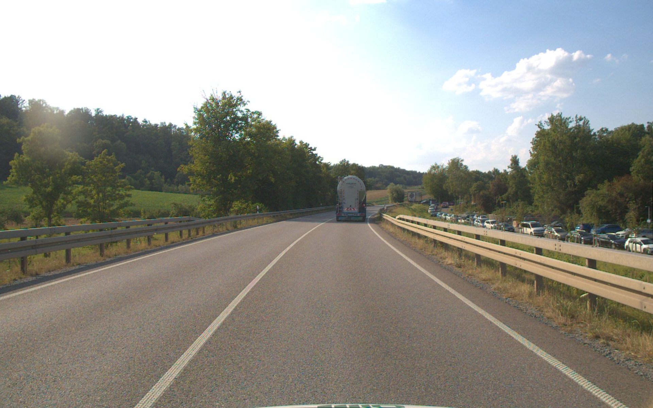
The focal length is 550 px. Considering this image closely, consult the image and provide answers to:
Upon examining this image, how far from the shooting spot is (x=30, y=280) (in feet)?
33.6

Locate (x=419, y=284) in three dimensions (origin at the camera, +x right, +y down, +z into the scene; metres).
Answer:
(1.65, 1.51, 10.39)

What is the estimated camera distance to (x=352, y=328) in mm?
6444

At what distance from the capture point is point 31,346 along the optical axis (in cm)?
560

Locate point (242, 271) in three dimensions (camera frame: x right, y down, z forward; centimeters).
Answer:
(-191, 145, 1177)

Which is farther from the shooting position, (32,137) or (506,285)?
(32,137)

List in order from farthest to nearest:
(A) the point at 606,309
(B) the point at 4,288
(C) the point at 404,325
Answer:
(B) the point at 4,288 > (A) the point at 606,309 > (C) the point at 404,325

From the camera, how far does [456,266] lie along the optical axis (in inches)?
535

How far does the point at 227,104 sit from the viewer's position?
2182 inches

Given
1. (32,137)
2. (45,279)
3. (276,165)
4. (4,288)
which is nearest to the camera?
(4,288)

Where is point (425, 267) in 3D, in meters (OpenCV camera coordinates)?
(2.20, 1.50, 12.91)

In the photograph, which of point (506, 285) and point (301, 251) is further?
point (301, 251)

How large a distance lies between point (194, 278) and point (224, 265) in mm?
2119

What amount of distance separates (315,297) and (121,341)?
11.5 ft

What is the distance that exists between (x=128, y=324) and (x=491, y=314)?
4767 mm

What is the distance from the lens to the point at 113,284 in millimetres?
9848

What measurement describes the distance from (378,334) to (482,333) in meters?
1.26

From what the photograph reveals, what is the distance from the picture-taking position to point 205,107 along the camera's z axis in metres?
56.8

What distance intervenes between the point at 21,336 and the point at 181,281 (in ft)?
14.2

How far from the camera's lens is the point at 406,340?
19.5 feet

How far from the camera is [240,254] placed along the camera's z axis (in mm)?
15676

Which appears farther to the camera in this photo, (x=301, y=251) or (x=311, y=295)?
(x=301, y=251)

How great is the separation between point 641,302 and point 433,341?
7.63 feet
